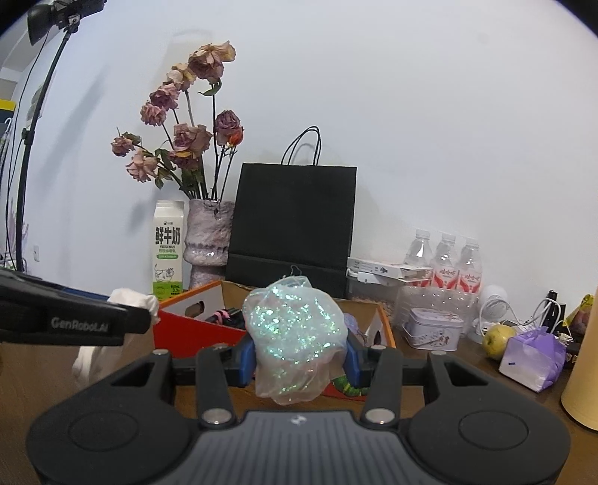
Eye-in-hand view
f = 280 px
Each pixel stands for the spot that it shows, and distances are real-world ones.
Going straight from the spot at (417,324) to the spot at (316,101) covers fifty-seven centimetres.
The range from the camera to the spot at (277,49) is sixty centimetres.
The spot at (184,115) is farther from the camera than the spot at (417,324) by twenty-one centimetres.
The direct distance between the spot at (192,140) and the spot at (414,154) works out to forty-nine centimetres.
